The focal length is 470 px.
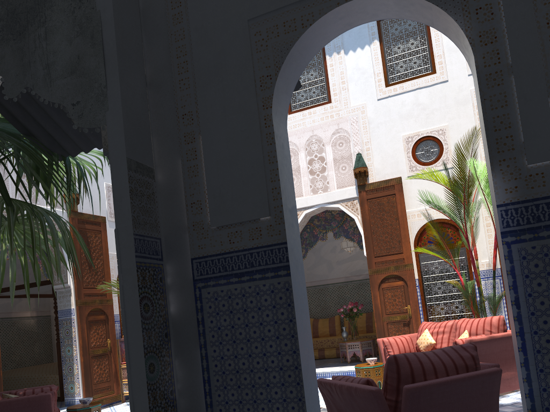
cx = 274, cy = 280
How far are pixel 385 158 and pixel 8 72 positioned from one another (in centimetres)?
505

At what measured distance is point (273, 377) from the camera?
5.76 ft

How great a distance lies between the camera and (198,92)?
1.91 m

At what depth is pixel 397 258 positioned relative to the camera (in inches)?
238

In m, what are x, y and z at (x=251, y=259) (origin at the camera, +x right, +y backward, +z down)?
(-0.09, -1.81, -0.08)

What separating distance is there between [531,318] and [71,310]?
553 cm

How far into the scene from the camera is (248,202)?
181cm

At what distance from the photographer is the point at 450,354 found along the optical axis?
2347 mm

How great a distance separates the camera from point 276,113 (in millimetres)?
1669

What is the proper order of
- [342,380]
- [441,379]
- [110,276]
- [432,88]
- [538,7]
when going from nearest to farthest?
[538,7]
[441,379]
[342,380]
[432,88]
[110,276]

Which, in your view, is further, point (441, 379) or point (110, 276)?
point (110, 276)

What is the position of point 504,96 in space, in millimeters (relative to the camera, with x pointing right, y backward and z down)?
(725, -1489, -583)

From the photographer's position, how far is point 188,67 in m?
1.94

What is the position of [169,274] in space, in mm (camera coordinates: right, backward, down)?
(-440, -1959, -22)

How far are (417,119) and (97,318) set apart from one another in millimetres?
4864

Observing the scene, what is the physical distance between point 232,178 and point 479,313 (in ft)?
13.9

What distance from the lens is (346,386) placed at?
2.37m

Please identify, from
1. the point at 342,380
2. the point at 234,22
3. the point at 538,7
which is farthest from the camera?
the point at 342,380

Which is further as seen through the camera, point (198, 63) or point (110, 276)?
point (110, 276)

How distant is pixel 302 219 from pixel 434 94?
7.63 ft

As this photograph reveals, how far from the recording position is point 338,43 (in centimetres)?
650

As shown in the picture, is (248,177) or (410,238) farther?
(410,238)

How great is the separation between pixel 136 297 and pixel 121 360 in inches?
200
